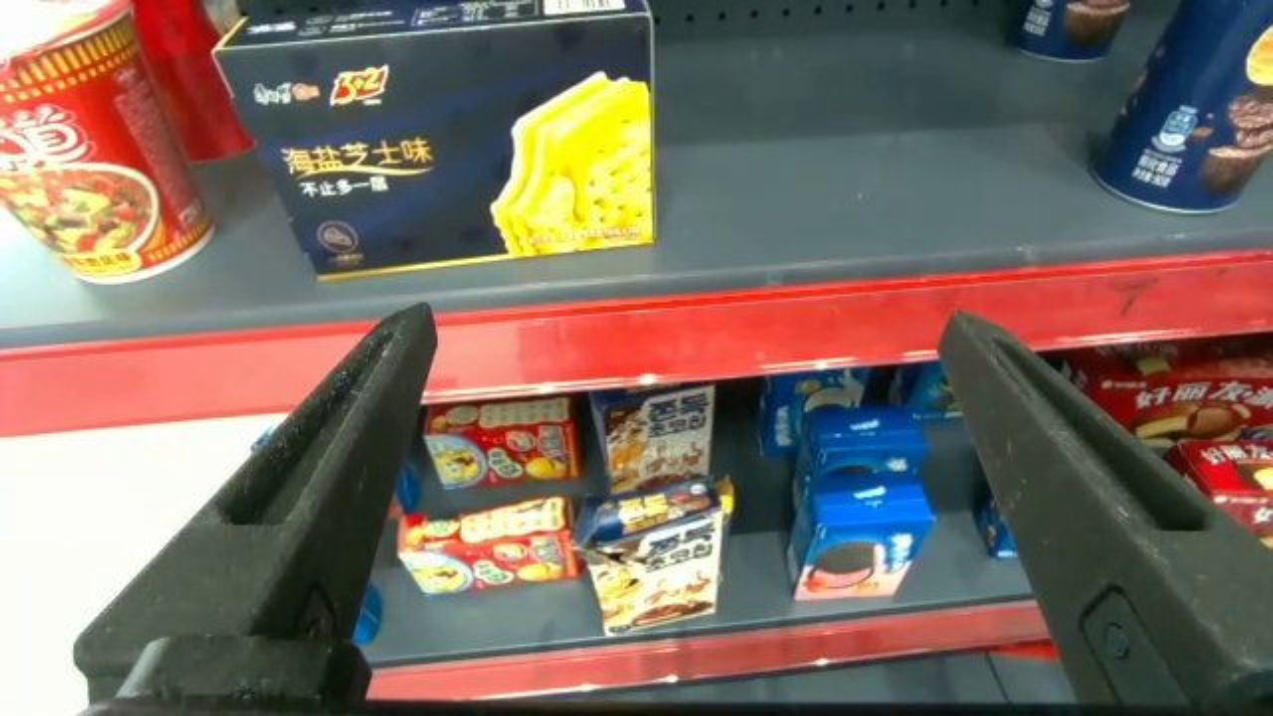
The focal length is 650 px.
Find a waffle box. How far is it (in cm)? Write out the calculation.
Location: (448, 120)
Endpoints: (257, 151), (651, 111)
Size in the image = √((651 - 257)² + (151 - 111)²) = 396 px
Physical size ≈ 15.8 cm
Distance from the camera = focal length · physical size / size in the image = 650 · 15.8 / 396 = 25.9 cm
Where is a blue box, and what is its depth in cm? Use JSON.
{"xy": [798, 394], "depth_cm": 64.9}
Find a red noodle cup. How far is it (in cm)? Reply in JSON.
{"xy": [100, 195], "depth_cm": 27.6}
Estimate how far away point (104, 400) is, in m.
0.300
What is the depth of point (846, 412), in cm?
60.1
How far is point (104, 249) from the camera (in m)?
0.294
